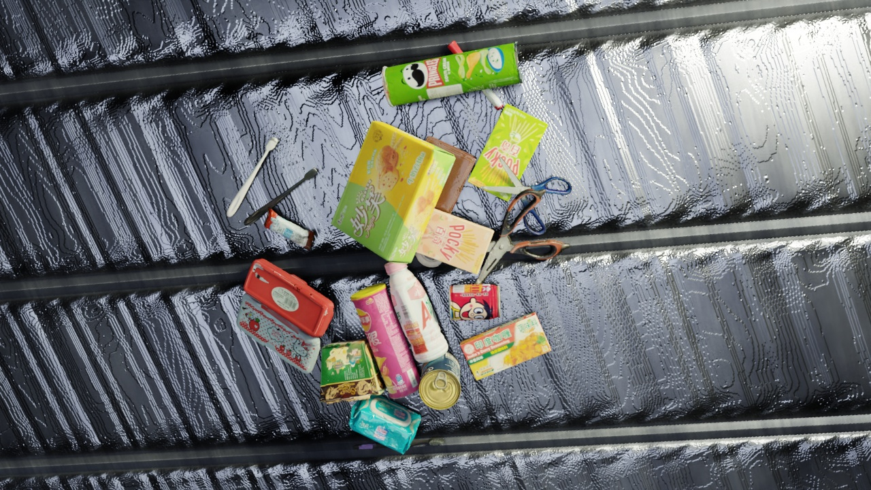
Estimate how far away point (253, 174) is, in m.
1.173
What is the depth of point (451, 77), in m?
1.044
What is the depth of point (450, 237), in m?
1.114
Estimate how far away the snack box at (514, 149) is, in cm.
112.9
